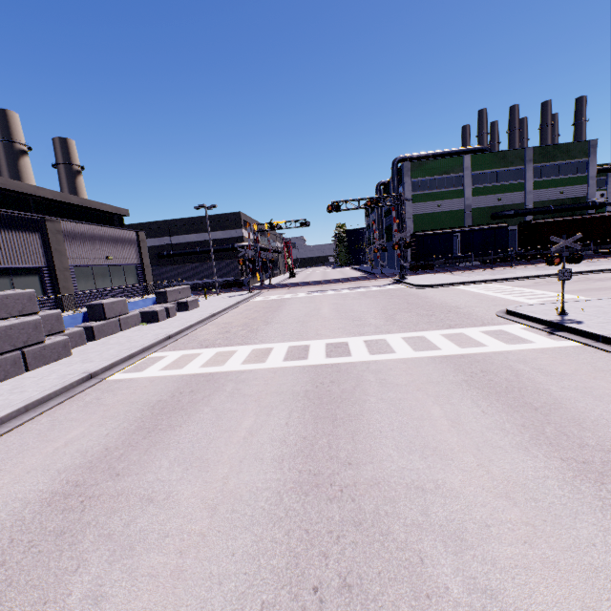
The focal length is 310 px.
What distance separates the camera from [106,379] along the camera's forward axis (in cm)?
986

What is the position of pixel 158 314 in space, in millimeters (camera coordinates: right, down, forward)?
(-9189, 569, 19156)

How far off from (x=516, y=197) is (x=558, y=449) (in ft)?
157

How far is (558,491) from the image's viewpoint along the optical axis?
381 centimetres

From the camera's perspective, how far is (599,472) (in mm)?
4047

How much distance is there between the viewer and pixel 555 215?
41.8m

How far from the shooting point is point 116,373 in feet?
34.0

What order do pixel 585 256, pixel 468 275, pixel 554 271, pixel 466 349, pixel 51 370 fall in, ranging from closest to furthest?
pixel 466 349 → pixel 51 370 → pixel 554 271 → pixel 468 275 → pixel 585 256

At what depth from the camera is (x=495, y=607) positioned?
2654mm

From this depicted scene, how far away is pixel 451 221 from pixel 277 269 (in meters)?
43.1

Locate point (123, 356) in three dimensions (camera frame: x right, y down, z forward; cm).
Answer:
(-680, 191, 1143)

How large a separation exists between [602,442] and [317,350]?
290 inches

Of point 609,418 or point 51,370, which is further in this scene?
point 51,370

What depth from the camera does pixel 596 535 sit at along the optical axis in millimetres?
3207

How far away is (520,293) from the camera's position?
18250 mm

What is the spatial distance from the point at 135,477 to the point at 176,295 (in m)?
20.4

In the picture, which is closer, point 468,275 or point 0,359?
point 0,359

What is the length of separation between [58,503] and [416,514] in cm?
501

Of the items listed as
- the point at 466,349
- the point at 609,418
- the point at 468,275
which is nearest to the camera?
the point at 609,418

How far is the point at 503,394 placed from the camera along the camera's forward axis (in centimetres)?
635

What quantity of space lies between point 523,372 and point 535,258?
3940 cm

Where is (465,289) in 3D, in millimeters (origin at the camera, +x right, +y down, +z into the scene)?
(11573, -1140, 22109)

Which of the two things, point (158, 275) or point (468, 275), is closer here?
point (468, 275)
